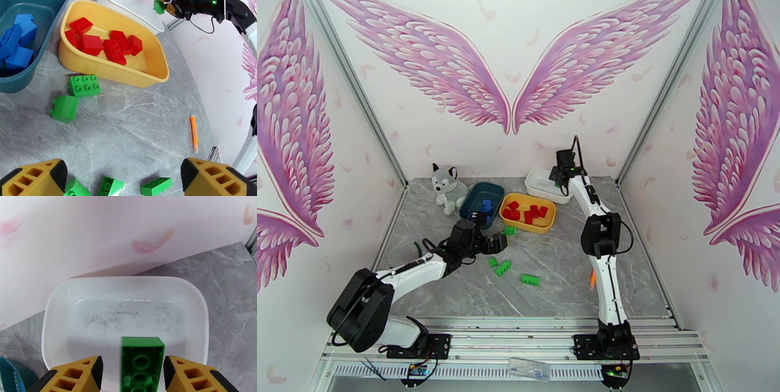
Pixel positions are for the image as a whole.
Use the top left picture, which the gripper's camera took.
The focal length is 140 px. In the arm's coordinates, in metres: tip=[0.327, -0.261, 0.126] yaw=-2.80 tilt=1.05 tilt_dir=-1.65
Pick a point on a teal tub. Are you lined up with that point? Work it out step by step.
Teal tub: at (19, 82)
Going straight down, the gripper lands at: (78, 161)
Gap right in the picture ≈ -0.103 m
Gap up in the picture ≈ 0.076 m
Picture right, in the arm's axes = (cos(yaw), sin(yaw)) = (cos(-2.80), sin(-2.80)) = (-0.942, -0.335)
Picture up, in the arm's axes = (-sin(yaw), cos(yaw)) = (0.335, -0.942)
Move = gap right × picture right + gap up × picture up = -0.103 × (-0.942, -0.335) + 0.076 × (0.335, -0.942) = (0.122, -0.037) m
New position = tip + move = (0.327, -0.261) + (0.122, -0.037) = (0.449, -0.298) m
Distance to move = √(0.122² + (-0.037)²) = 0.127 m
Lined up (within 0.02 m)? 0.127 ≥ 0.02, so no
